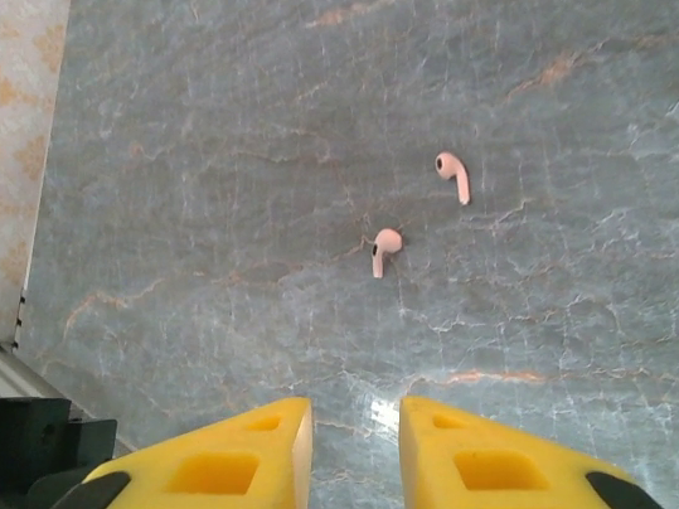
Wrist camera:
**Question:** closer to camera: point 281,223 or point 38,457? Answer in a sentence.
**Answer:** Point 38,457 is the nearer one.

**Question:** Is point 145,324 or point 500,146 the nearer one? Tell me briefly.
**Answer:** Point 500,146.

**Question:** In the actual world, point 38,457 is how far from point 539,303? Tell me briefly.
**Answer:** Somewhere around 9.2 inches.

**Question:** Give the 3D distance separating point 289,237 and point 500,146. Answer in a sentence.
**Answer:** It comes to 6.5 inches.

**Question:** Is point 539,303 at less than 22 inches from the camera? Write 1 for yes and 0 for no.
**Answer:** 1

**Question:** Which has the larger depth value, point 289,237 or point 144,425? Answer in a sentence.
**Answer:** That's point 144,425.

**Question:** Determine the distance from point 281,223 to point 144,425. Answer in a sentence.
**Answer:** It's about 9.5 inches.

